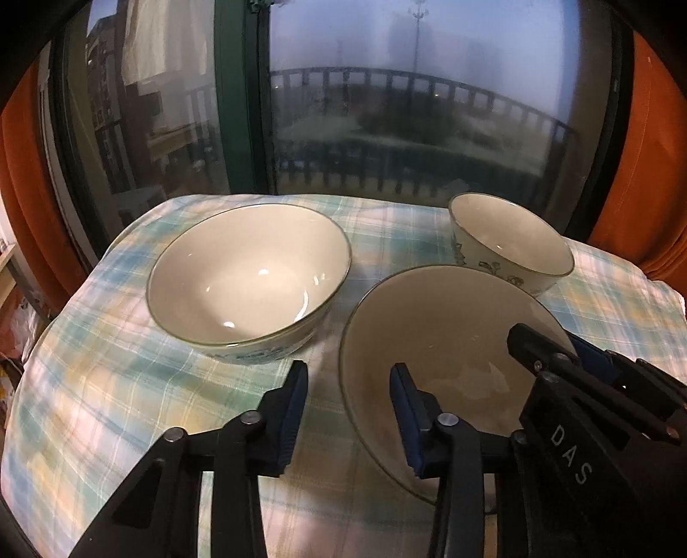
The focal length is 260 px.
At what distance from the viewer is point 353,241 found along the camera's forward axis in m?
0.274

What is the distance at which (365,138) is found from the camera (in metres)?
0.447

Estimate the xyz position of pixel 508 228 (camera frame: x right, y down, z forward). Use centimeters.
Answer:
(16.8, -7.4, 23.0)

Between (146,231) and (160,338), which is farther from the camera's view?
(146,231)

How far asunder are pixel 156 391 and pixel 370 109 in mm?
527

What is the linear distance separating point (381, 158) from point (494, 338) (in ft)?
1.485

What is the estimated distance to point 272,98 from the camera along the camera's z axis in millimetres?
396

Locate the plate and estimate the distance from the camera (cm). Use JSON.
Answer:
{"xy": [430, 343], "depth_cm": 15.0}

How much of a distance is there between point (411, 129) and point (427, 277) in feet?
1.393

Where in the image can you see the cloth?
(107, 386)

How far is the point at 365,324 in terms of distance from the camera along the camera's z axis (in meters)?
0.120

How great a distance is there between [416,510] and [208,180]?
80.4 cm

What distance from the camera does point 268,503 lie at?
0.110 m

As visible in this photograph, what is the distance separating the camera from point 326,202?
1.072 feet

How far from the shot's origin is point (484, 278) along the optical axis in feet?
0.451

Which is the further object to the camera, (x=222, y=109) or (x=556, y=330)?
(x=222, y=109)

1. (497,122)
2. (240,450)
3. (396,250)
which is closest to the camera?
(240,450)

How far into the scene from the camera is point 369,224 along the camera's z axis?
0.973 ft

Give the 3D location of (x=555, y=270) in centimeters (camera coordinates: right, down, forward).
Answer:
(18.8, -2.6, 18.1)
